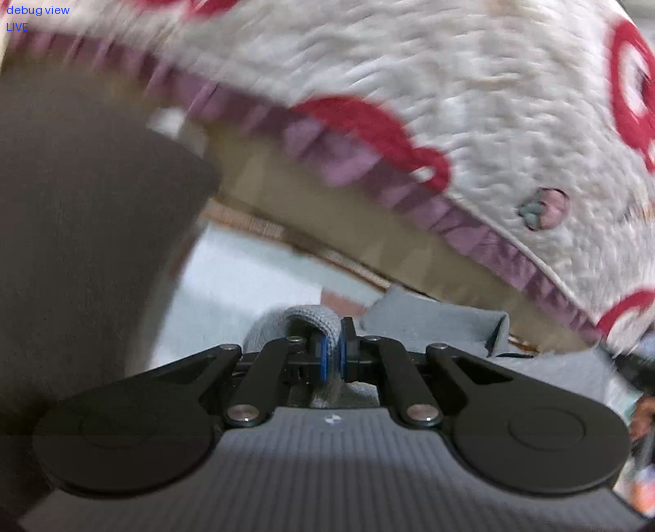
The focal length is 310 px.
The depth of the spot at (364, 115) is 25.3 centimeters.
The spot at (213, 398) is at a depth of 7.1 centimeters.
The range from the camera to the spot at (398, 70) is 23.1 centimeters.
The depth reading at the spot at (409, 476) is 4.3 centimeters.
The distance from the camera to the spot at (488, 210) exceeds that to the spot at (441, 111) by 7.0 centimeters.
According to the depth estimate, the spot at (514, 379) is 6.8 centimeters from the camera.
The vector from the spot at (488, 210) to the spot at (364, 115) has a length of 18.4 centimeters.
